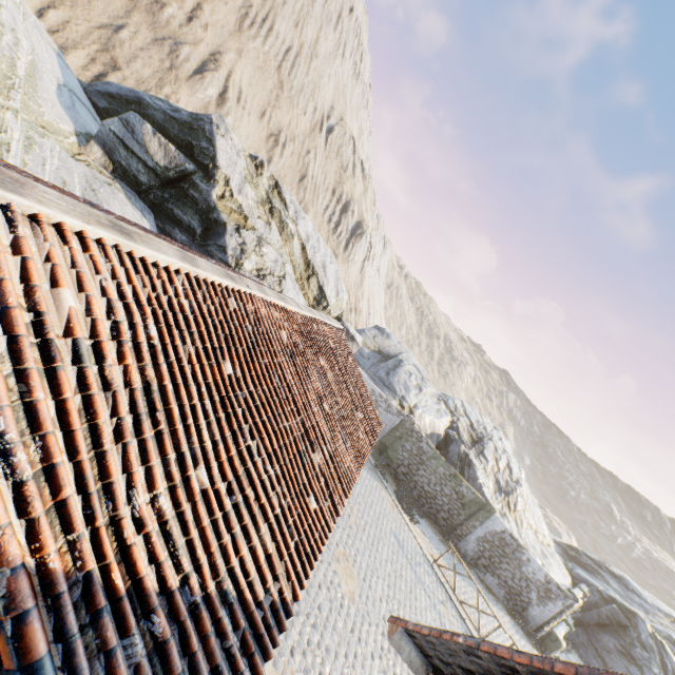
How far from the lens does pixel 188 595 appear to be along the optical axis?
2547 mm

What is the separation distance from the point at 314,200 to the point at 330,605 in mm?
40913

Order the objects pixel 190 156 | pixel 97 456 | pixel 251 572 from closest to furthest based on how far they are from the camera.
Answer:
pixel 97 456, pixel 251 572, pixel 190 156

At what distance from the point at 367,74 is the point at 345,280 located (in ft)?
175

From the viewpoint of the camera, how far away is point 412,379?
2380 centimetres

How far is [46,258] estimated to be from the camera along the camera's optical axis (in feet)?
8.62

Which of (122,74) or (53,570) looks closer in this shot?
(53,570)

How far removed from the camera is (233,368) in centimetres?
457

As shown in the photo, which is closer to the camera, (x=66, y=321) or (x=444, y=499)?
(x=66, y=321)

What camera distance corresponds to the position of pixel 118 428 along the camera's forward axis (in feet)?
8.47

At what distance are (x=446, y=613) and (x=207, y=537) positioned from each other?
1423 centimetres

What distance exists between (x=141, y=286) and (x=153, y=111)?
17.2 meters

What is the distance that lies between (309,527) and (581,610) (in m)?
32.6

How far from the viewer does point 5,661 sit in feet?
5.30

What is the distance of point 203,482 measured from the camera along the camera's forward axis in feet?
10.3

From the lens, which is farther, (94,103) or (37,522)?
(94,103)

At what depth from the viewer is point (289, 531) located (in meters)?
4.17

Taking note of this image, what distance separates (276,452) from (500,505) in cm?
2577

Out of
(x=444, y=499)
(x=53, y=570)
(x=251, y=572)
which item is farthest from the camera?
(x=444, y=499)

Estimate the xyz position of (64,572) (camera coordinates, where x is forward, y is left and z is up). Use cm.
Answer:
(194, 157, -135)

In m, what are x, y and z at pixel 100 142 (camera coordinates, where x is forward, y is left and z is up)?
(13.16, 9.24, 7.59)

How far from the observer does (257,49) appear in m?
37.4

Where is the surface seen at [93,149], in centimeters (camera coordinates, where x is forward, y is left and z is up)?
(1314, 951, 733)
